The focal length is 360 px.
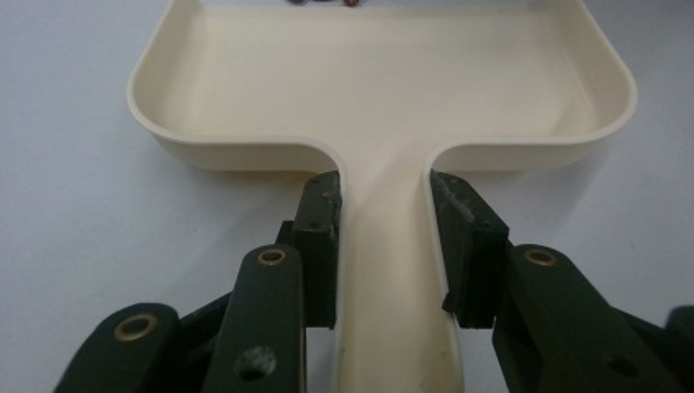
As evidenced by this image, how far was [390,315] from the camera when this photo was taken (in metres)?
0.089

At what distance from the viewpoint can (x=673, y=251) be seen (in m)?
0.127

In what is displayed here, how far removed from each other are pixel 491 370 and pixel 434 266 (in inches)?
1.68

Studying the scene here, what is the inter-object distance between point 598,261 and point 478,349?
60 mm

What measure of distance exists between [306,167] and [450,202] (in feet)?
0.147

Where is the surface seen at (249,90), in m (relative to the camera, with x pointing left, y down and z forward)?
(0.039, -0.043, 0.143)

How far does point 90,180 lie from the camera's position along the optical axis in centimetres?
13.7

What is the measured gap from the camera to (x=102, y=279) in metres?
0.122

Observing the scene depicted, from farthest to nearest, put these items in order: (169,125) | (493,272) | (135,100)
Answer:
(169,125)
(135,100)
(493,272)

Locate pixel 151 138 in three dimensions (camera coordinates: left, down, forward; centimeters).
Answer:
(8.0, -2.4, 14.3)

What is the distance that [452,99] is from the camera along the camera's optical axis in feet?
0.447

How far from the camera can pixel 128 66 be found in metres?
0.161

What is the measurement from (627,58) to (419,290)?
161mm

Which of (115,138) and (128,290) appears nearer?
(128,290)

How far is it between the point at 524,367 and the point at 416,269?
36 millimetres

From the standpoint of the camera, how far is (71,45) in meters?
0.166

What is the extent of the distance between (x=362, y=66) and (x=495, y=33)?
63 millimetres

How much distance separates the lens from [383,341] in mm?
86

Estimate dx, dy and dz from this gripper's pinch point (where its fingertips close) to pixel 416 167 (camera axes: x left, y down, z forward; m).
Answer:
(-0.013, -0.017, 0.000)

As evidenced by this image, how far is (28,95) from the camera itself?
15.3cm

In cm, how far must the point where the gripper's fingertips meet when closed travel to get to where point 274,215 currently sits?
4.2

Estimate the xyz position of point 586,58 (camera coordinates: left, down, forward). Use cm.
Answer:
(-8.6, -5.0, 12.6)

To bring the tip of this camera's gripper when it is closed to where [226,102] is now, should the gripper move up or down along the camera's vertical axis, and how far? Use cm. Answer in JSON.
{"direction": "up", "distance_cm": 4.4}

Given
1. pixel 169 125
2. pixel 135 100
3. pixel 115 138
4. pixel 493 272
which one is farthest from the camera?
pixel 115 138

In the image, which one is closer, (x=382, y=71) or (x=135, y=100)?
(x=135, y=100)

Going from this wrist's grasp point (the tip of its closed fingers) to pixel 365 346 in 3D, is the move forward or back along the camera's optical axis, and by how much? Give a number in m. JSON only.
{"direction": "back", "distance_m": 0.028}

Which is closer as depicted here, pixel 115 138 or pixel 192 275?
pixel 192 275
